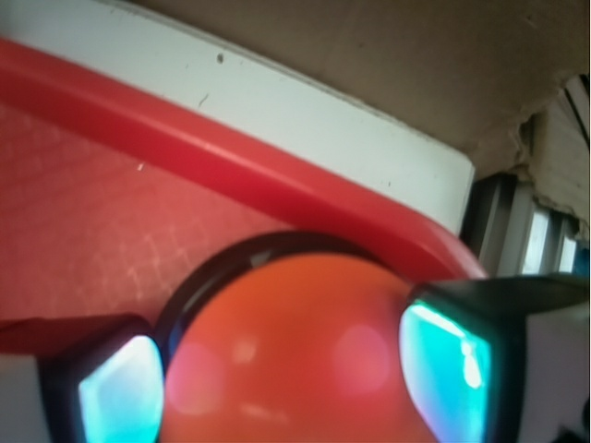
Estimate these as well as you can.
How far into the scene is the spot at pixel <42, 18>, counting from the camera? 10.8 cm
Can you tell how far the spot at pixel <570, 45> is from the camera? 7.3 cm
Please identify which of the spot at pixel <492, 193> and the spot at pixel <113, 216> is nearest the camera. The spot at pixel <113, 216>
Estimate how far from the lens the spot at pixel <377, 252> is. 10.5 cm
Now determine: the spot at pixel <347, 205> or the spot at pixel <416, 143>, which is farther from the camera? The spot at pixel <416, 143>
